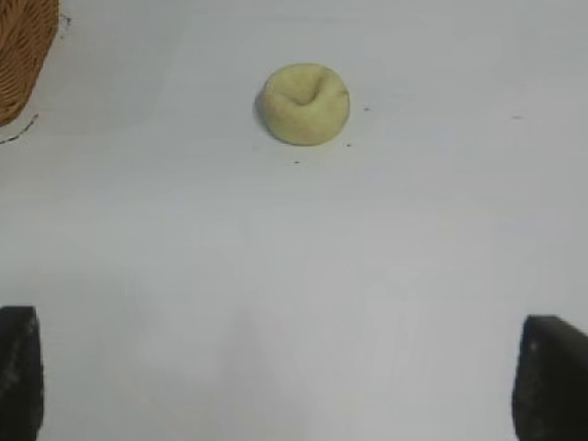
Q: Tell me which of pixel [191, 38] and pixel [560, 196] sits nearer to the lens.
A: Pixel [560, 196]
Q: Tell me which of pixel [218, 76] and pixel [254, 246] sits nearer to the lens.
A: Pixel [254, 246]
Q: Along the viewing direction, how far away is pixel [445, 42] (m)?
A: ~0.546 m
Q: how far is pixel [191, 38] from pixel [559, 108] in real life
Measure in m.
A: ~0.282 m
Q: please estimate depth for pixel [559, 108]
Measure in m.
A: ~0.497 m
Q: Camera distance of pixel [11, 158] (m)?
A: ~0.491 m
